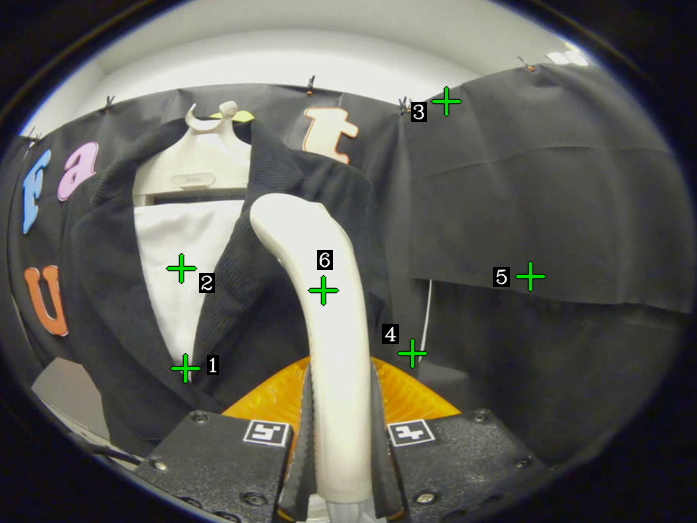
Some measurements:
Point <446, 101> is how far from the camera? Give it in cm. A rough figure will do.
53 cm.
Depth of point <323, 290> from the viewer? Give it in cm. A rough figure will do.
12 cm.
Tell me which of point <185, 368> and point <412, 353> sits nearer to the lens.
Point <185, 368>.
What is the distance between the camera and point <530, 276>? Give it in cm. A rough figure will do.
41 cm.
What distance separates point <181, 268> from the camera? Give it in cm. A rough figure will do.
17 cm.
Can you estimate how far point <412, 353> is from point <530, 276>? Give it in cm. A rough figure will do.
60 cm.
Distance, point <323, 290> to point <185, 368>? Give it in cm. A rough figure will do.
16 cm.
